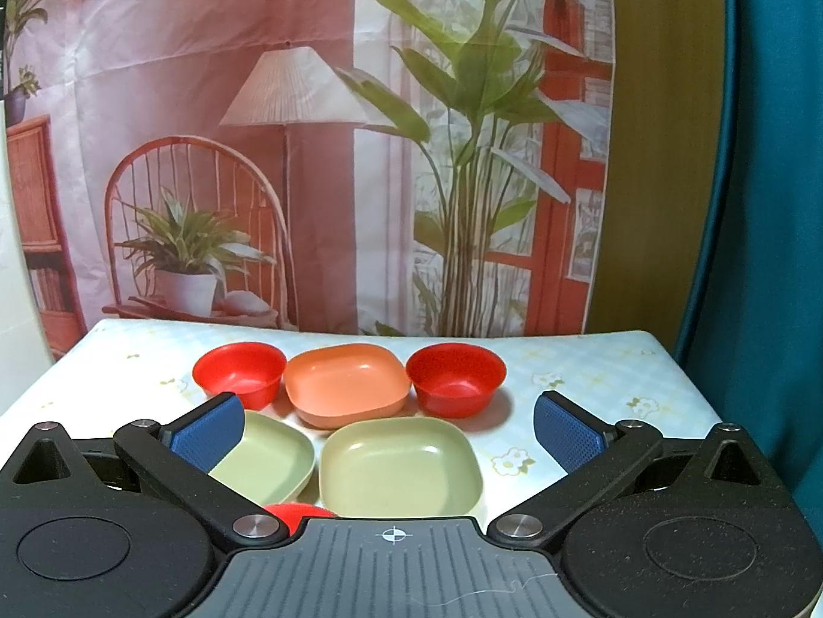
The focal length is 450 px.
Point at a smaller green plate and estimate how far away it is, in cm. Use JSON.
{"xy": [398, 467], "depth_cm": 43.2}
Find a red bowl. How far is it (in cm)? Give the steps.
Location: (454, 380)
Edge pixels: (411, 380), (503, 380)
Span in the image = 503 − 411 = 92 px
Physical span ≈ 11.1 cm
Distance = focal length × physical span / span in the image = 450 × 11.1 / 92 = 54.3 cm
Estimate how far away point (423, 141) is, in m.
0.66
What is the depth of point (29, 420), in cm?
45.2
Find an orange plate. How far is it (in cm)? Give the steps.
Location: (351, 383)
Edge pixels: (289, 397), (404, 370)
Span in the image = √((404 − 289)² + (397 − 370)²) = 118 px
Physical span ≈ 14.8 cm
Distance = focal length × physical span / span in the image = 450 × 14.8 / 118 = 56.4 cm
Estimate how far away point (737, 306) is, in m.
0.47
